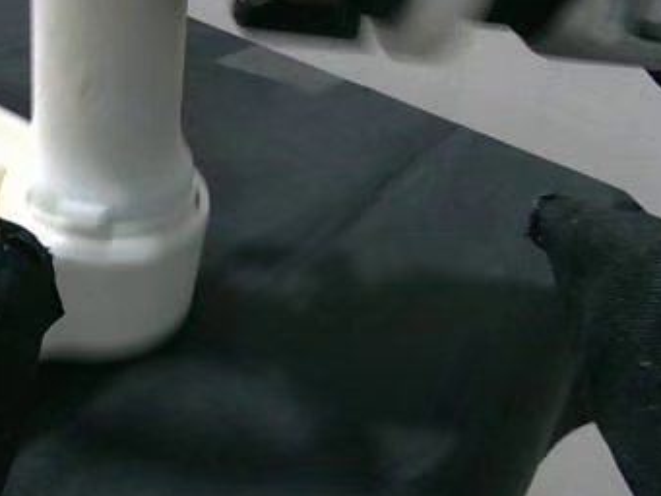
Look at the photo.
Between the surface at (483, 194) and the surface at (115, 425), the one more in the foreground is the surface at (115, 425).
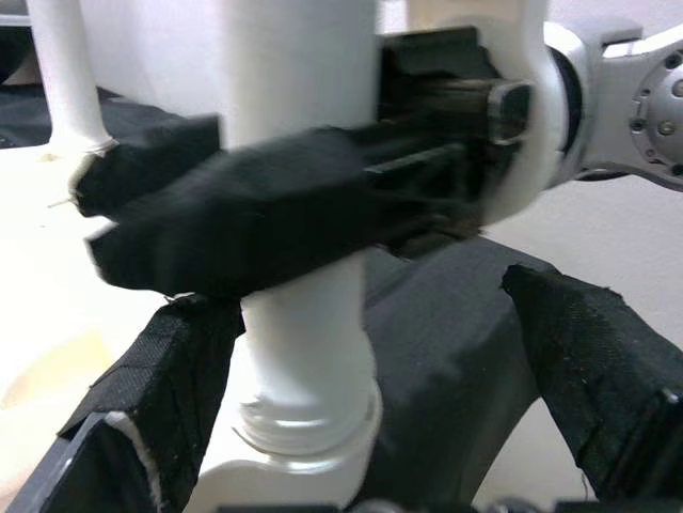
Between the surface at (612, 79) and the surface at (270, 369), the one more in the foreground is the surface at (270, 369).
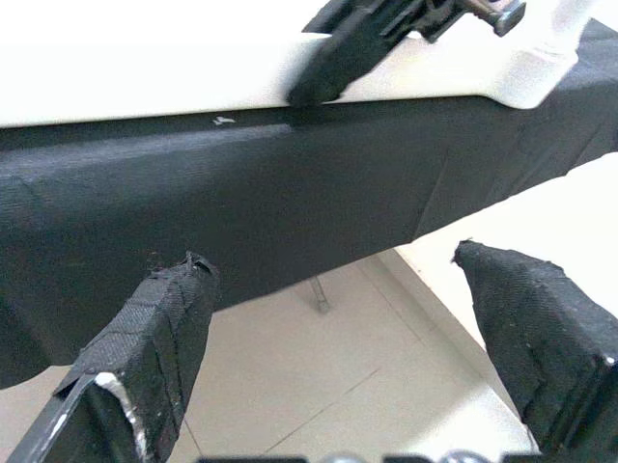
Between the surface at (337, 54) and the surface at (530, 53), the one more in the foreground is the surface at (337, 54).
